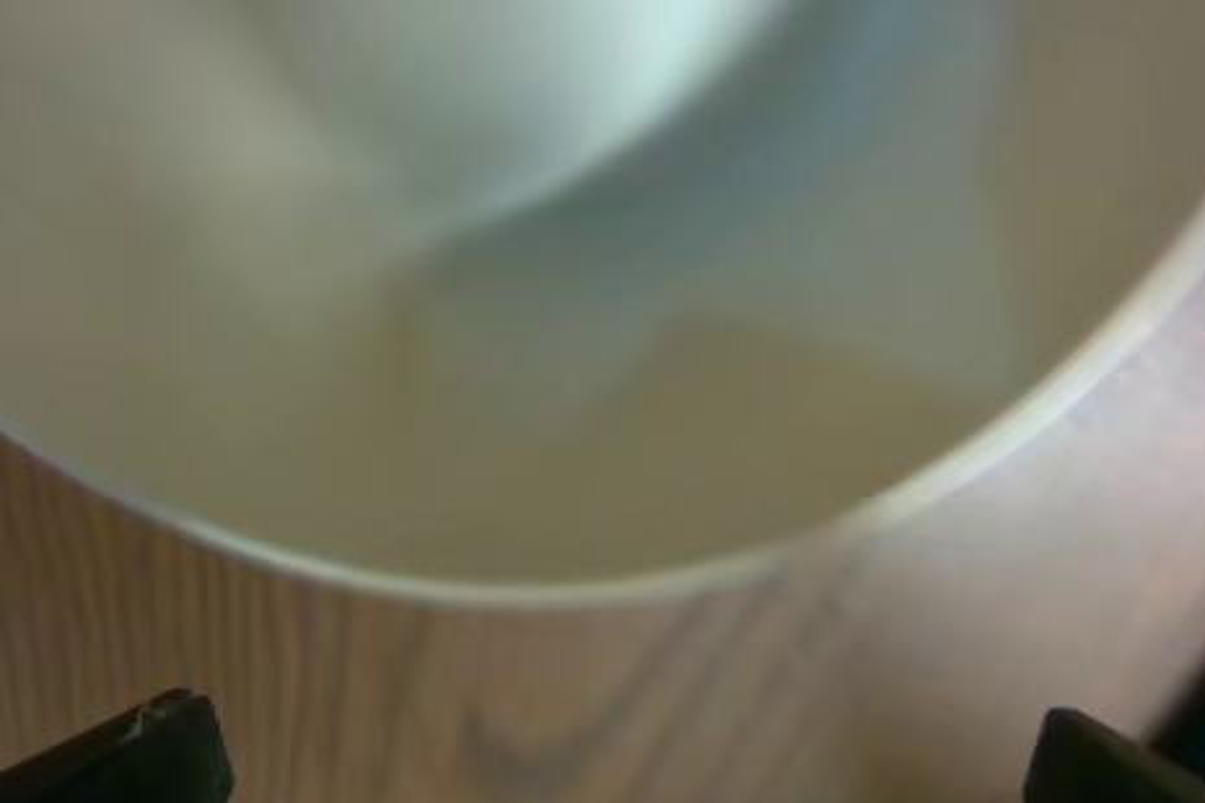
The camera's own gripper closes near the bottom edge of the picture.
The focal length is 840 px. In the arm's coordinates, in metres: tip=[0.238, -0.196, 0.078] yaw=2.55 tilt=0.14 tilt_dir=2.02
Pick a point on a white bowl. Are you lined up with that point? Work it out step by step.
White bowl: pixel (514, 299)
Going straight down, the gripper lands at: (591, 622)
Offset right in the picture: about -0.008 m
Offset up in the picture: about 0.027 m
Picture right, in the arm's axes = (cos(yaw), sin(yaw)) = (cos(2.55), sin(2.55)) = (-0.830, 0.558)
Picture up, in the arm's axes = (-sin(yaw), cos(yaw)) = (-0.558, -0.830)
Move = offset right * picture right + offset up * picture up = -0.008 * (-0.830, 0.558) + 0.027 * (-0.558, -0.830) = (-0.008, -0.027) m
Goal = tip + move = (0.238, -0.196) + (-0.008, -0.027) = (0.230, -0.223) m
Distance to move = sqrt((-0.008)^2 + (-0.027)^2) = 0.028 m
Lined up (within 0.02 m)? 0.028 >= 0.02, so no
